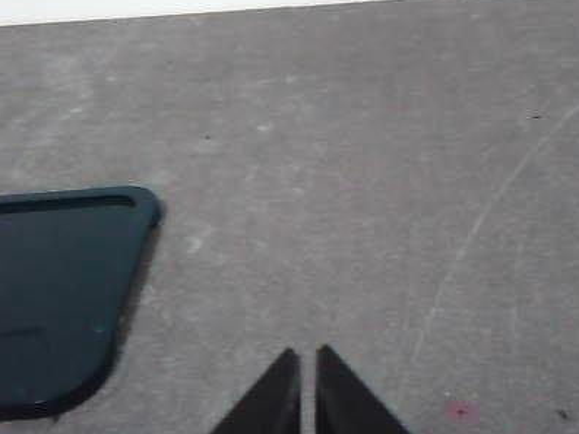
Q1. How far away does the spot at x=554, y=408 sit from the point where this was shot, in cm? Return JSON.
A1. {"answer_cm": 24.9}

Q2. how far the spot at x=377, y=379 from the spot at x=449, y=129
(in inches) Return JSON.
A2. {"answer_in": 8.9}

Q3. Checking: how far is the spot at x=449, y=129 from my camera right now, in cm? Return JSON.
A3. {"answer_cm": 44.2}

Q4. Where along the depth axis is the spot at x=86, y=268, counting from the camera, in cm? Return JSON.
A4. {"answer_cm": 34.1}

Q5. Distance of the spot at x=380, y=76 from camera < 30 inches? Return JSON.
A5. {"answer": true}

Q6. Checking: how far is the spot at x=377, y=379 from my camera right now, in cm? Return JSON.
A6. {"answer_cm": 26.9}

